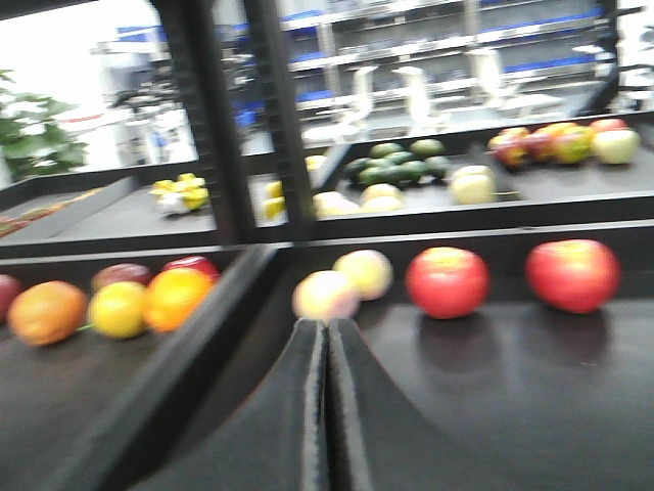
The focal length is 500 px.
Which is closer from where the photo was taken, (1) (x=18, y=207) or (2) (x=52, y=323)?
(2) (x=52, y=323)

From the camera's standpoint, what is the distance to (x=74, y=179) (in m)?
1.837

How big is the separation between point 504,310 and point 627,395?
19.8cm

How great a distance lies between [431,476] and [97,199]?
1.654 m

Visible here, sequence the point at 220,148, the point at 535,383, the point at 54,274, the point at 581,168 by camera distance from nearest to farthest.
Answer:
the point at 535,383, the point at 220,148, the point at 54,274, the point at 581,168

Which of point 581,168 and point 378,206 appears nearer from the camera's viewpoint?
point 378,206

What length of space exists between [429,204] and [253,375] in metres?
0.646

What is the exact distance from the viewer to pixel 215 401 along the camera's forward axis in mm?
567

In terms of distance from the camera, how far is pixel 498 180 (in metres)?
1.107

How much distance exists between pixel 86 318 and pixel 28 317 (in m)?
0.108

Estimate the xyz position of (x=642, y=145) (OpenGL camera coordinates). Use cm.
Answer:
(82.5, 21.9, -132.4)

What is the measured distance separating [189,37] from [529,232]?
23.28 inches

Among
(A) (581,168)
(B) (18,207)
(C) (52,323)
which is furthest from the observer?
(B) (18,207)

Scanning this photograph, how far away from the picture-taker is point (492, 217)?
85.5 centimetres

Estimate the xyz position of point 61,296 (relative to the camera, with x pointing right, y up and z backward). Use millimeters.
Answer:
(-396, -100, -771)

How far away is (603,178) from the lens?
1.131 meters

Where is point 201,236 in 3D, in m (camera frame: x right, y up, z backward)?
(-0.239, -0.014, -0.986)

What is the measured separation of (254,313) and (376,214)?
30.8 centimetres

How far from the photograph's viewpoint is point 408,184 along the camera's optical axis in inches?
50.85

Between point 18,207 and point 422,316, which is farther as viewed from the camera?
point 18,207

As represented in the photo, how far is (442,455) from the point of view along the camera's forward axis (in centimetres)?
6.6

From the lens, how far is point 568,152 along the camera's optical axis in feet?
4.063

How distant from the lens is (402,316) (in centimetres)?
70.7
